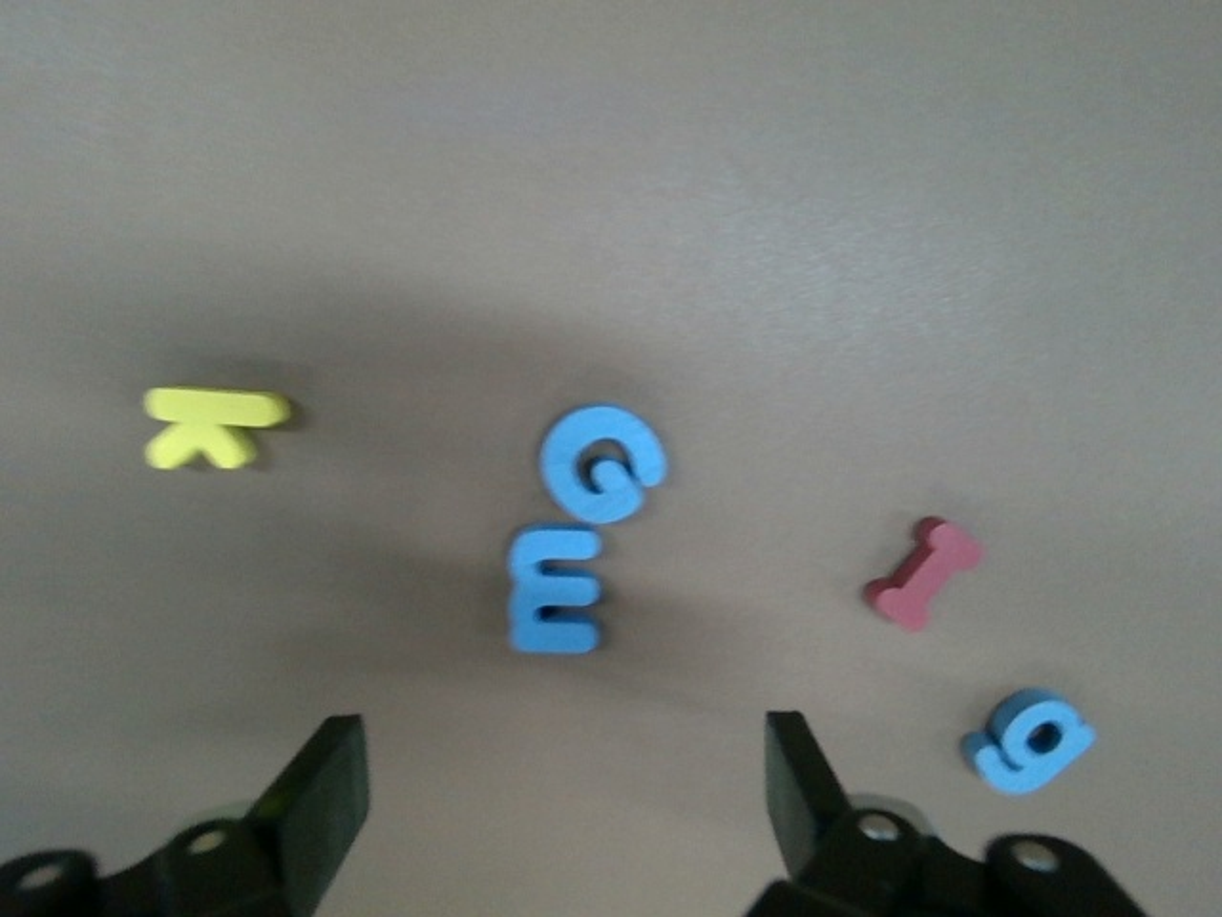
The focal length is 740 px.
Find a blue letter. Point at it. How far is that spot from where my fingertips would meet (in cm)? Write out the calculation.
Where the fingertips would meet: pixel (566, 730), depth ≈ 16.4 cm
Blue letter: pixel (608, 497), depth ≈ 20.2 cm
Ahead = object depth - fingertip depth = 20.2 - 16.4 = 3.8 cm
Right of the fingertips ≈ 0.9 cm
Down from the fingertips ≈ -5.0 cm
Straight-line distance = sqrt(ahead^2 + right^2 + down^2) = sqrt(3.8^2 + 0.9^2 + (-5.0)^2) = 6.3 cm
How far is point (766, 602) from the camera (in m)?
0.21
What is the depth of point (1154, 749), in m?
0.23
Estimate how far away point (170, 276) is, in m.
0.20
